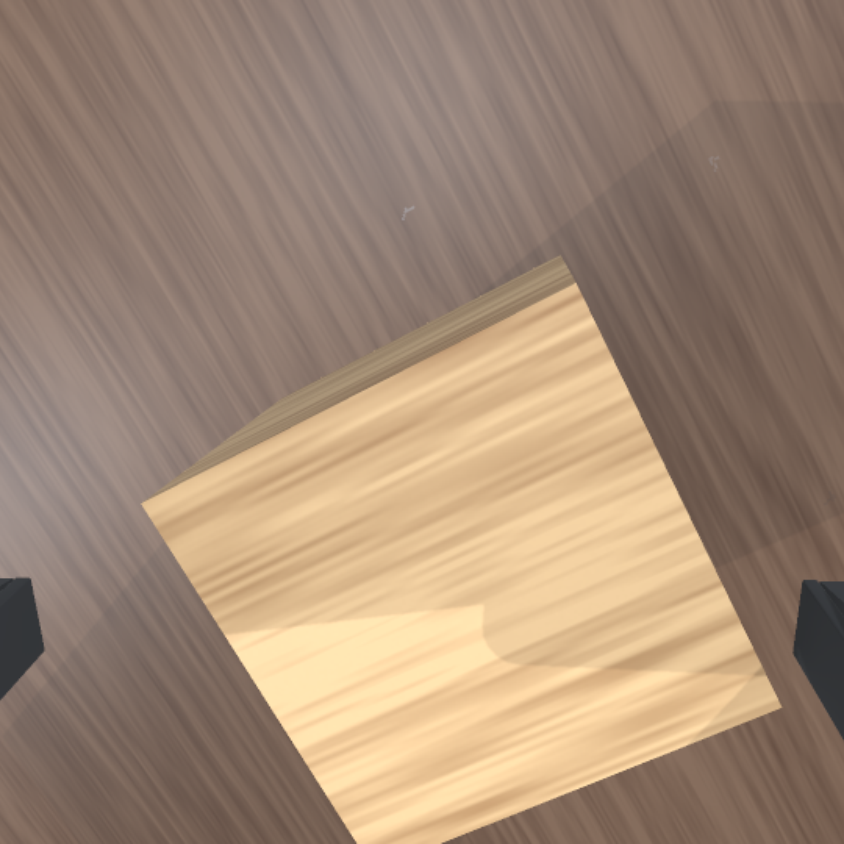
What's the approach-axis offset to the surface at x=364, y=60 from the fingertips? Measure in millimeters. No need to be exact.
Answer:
61
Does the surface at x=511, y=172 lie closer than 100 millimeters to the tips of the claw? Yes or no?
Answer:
yes
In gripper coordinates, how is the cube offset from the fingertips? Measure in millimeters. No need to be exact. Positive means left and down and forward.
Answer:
-6, -8, -3
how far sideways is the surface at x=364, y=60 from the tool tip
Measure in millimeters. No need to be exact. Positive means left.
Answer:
+12
